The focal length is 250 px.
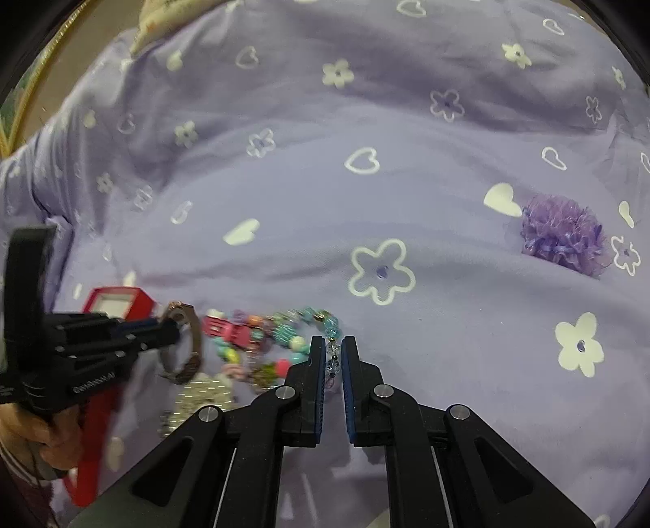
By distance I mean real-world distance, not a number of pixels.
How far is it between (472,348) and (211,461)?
0.423ft

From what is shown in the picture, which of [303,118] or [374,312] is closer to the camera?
[374,312]

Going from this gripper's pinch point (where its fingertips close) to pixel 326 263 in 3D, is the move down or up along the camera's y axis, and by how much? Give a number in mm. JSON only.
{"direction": "up", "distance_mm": 47}

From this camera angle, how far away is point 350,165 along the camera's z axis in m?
0.243

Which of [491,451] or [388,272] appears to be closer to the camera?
[491,451]

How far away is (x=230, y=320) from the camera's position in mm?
172

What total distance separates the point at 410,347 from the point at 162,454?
124 mm

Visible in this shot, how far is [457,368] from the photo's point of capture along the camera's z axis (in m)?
0.113

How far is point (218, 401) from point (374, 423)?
0.374 ft

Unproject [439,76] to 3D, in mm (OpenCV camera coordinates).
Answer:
(129, -239, 201)

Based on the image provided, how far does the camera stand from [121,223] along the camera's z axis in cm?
33.7

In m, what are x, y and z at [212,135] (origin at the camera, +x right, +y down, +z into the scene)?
(-0.177, -0.216, 0.301)

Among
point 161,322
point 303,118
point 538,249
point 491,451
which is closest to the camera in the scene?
point 491,451

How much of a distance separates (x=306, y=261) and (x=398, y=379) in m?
0.102

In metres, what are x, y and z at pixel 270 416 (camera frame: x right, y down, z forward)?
(-0.017, 0.040, 0.064)

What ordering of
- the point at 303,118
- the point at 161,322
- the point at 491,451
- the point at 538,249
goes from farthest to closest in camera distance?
the point at 303,118 → the point at 161,322 → the point at 538,249 → the point at 491,451

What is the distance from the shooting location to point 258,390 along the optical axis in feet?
0.448

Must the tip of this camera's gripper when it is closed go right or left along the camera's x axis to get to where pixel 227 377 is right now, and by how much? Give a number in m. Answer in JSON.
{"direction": "left", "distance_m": 0.070}

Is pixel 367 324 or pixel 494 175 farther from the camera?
pixel 494 175

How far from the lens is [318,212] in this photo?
0.706 feet

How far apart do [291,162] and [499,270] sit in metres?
0.241

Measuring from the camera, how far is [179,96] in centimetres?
26.7

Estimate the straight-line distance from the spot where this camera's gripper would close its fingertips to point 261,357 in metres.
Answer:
0.049

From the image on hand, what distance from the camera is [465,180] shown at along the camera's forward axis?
0.196 meters

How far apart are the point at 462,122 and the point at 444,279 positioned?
0.221 m

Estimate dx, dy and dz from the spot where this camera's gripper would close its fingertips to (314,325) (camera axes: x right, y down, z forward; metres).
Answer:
(-0.011, -0.008, 0.022)

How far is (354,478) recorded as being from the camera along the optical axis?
0.095 meters
